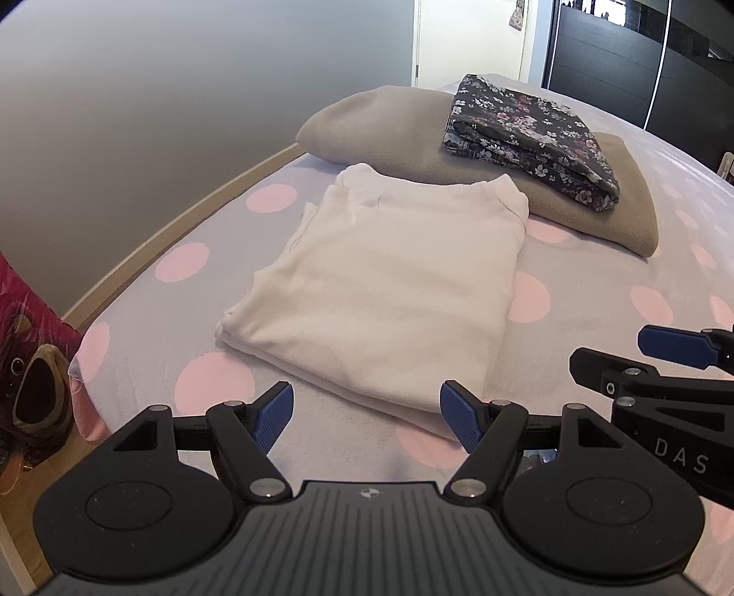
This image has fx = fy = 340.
Input: What distance separates the spot at (506, 158) from the camera? I need it in m.
Output: 0.373
Input: What distance separates the spot at (654, 333) from the camera? I need it in m.
Output: 0.145
Input: What distance separates the spot at (380, 536) from the camera? I need it in m.
Output: 0.048
Input: What distance separates the spot at (184, 50) from the camera? I need it in m.
Output: 0.793
